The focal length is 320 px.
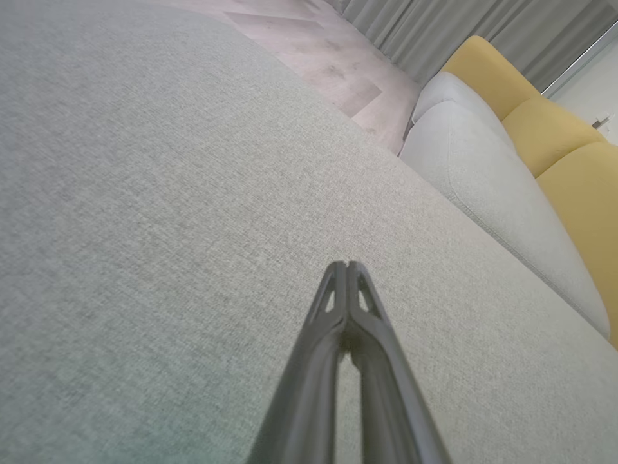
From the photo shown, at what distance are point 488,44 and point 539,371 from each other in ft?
9.360

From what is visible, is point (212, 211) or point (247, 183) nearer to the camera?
point (212, 211)

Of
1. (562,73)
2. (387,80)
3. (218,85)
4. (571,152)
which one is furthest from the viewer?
(562,73)

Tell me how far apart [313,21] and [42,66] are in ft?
8.441

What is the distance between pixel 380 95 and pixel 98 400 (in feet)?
7.327

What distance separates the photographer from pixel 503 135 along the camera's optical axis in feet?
4.902

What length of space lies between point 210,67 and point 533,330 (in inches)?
15.02

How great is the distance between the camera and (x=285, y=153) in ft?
0.815

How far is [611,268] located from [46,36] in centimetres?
117.1

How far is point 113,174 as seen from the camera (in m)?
0.164

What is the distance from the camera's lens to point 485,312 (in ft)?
0.814

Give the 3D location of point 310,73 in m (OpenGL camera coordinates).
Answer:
(0.011, 0.785, -1.589)

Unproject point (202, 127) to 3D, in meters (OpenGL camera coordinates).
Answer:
(-0.070, 0.069, -0.220)

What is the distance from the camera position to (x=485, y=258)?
32.5 cm

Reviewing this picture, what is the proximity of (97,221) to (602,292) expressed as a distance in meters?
1.079

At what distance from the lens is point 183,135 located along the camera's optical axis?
0.673 feet

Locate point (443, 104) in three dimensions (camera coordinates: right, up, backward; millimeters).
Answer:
(600, 572, -1361)

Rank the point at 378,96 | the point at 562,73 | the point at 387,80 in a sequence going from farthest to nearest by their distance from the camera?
1. the point at 562,73
2. the point at 387,80
3. the point at 378,96

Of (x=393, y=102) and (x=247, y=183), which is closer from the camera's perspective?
(x=247, y=183)

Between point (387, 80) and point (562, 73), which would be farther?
point (562, 73)

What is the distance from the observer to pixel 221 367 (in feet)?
0.436

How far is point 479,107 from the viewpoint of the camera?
1675mm

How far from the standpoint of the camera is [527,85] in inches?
89.04
